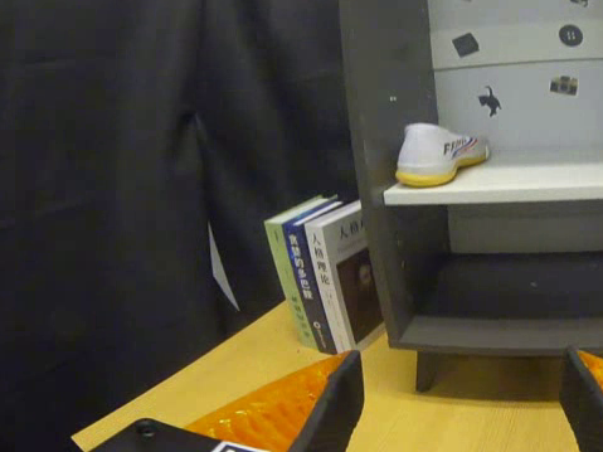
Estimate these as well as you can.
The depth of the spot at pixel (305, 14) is 747 mm.
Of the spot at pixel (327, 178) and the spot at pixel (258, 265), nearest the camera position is the spot at pixel (327, 178).
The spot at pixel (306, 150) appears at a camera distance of 840 mm.
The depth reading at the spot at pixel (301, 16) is 751 mm.
